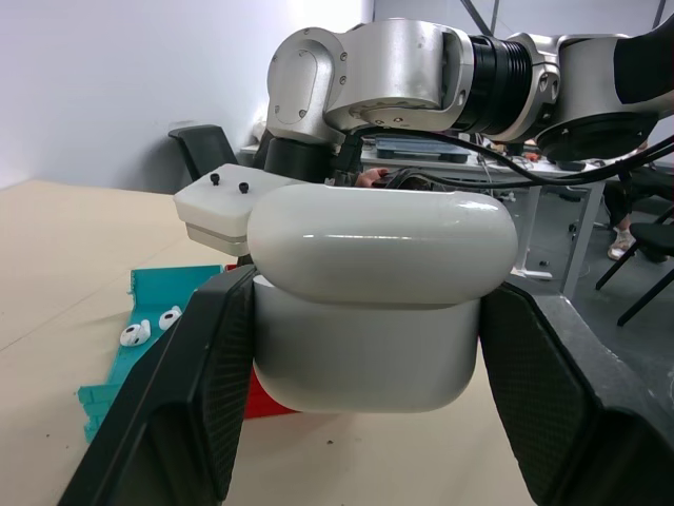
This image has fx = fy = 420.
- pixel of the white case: (379, 306)
